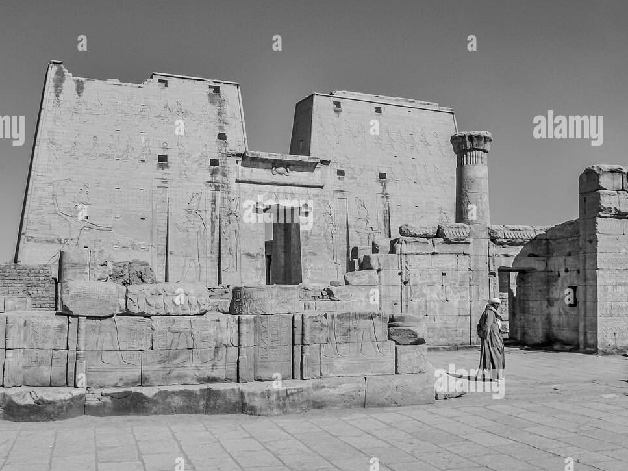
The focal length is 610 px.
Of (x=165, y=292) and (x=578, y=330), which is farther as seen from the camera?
(x=578, y=330)

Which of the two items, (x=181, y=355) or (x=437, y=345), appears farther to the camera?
(x=437, y=345)

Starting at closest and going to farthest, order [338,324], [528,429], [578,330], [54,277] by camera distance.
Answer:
[528,429] < [338,324] < [578,330] < [54,277]

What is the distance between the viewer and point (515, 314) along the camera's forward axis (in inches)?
642

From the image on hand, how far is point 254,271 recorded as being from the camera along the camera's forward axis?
2289 centimetres

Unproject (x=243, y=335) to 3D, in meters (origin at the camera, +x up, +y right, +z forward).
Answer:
(-1.26, -0.88, 7.60)

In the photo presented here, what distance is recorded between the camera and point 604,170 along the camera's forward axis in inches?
562

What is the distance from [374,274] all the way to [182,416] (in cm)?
782

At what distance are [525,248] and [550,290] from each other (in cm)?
119

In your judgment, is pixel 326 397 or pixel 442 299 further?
pixel 442 299

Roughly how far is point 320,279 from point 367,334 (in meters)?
15.5

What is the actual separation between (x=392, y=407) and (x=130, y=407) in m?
3.27

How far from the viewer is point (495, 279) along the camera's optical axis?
15.9 meters

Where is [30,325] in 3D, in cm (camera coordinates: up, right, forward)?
(-105, -330, 688)

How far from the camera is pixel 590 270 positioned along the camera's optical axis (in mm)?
14329

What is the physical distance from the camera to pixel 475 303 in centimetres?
1513

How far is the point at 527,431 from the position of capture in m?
6.55

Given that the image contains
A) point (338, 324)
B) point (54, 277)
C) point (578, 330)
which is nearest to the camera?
point (338, 324)

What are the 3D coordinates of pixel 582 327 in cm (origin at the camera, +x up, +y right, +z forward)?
(-211, 616, 1438)

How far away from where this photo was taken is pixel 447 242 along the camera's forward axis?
49.7 feet

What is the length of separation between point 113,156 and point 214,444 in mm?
17956

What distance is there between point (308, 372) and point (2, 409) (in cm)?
357

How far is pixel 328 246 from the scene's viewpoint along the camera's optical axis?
24.5 metres
